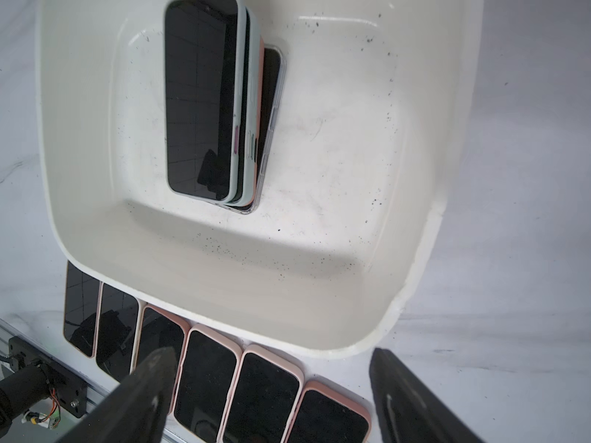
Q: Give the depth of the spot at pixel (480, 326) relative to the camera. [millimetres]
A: 231 millimetres
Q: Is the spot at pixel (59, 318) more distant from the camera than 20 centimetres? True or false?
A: true
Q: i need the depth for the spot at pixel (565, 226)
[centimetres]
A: 20.8 centimetres
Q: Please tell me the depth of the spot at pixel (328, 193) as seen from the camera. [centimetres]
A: 24.5 centimetres
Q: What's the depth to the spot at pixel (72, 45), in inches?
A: 9.1 inches
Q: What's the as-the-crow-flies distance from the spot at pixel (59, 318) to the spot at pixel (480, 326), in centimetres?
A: 58.1 centimetres
